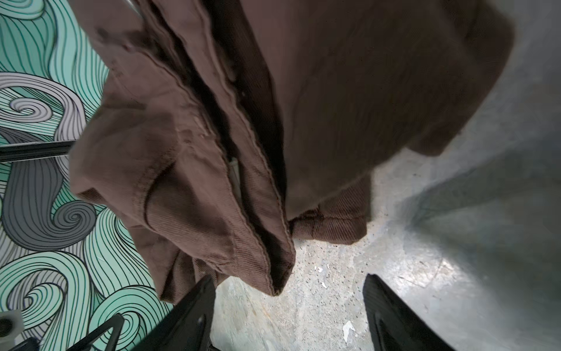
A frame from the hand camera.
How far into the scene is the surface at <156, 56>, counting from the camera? 9.4 centimeters.
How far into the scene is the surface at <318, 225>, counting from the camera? 12.6 centimeters.
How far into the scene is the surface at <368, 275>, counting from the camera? 9.2 centimeters.
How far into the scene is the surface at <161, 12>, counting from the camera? 8.0 centimeters.
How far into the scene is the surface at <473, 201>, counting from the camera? 8.4 centimeters.
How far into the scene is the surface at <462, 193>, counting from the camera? 8.6 centimeters.
